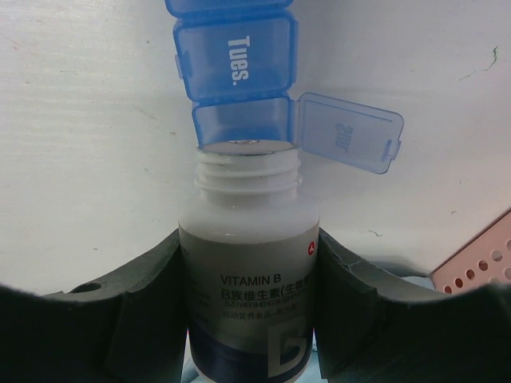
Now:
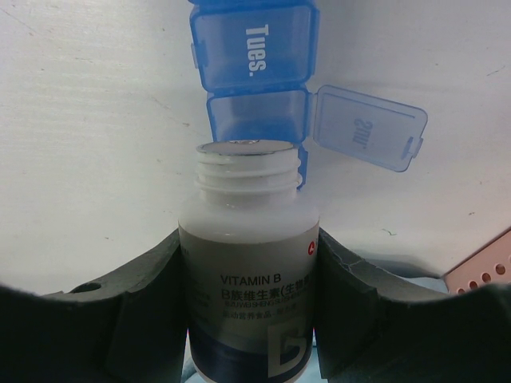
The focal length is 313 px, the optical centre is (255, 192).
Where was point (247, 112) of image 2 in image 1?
[232, 120]
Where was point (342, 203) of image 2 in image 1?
[329, 206]
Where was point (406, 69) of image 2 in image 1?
[383, 76]
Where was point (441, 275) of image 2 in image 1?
[427, 274]
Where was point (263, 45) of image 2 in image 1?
[245, 55]
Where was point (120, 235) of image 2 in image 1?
[109, 246]
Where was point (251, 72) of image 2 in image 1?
[235, 81]
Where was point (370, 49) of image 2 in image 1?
[349, 56]
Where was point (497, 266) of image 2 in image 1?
[480, 263]
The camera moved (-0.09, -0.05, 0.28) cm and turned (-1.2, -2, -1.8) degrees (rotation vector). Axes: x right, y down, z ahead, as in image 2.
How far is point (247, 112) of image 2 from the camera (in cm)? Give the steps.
In image 1: (232, 120)
Lens distortion: small
Corrected for the turn = (232, 120) rotated by (1.2, 2, 1.8) degrees = (245, 113)
Parallax in x = 245 - 247 = -2 px, too small to triangulate
Depth by eye ~ 11.8 cm
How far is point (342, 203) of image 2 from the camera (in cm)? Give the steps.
In image 1: (329, 206)
Lens distortion: small
Corrected for the turn = (329, 206) rotated by (1.2, 2, 1.8) degrees = (340, 202)
Parallax in x = 340 - 342 = -2 px, too small to triangulate
Depth by eye ~ 20.0 cm
